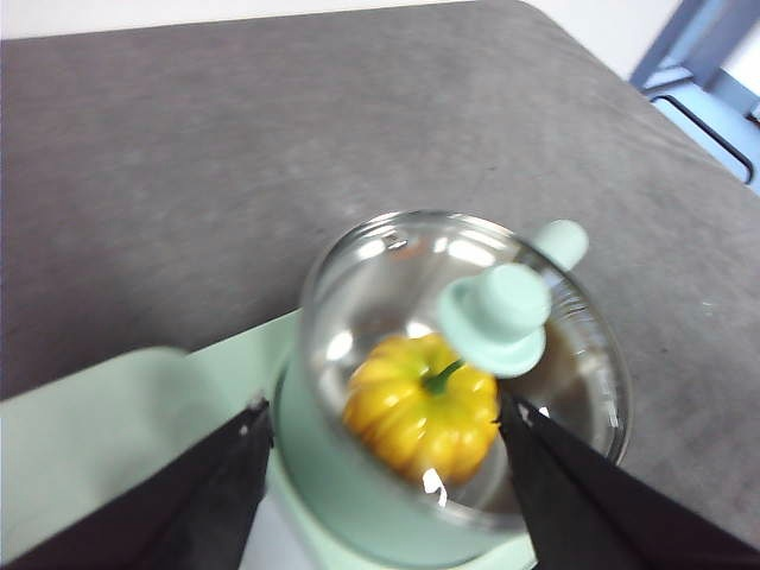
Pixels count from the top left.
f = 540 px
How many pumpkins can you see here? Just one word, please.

One

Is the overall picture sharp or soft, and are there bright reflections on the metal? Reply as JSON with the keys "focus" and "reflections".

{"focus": "soft", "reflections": true}

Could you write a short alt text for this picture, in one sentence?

A yellow pumpkin sits inside a shiny metal pot with pale green parts, on a dark grey surface.

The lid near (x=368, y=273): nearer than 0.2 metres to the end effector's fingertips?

yes

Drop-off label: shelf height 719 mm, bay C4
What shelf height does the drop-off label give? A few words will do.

719 mm

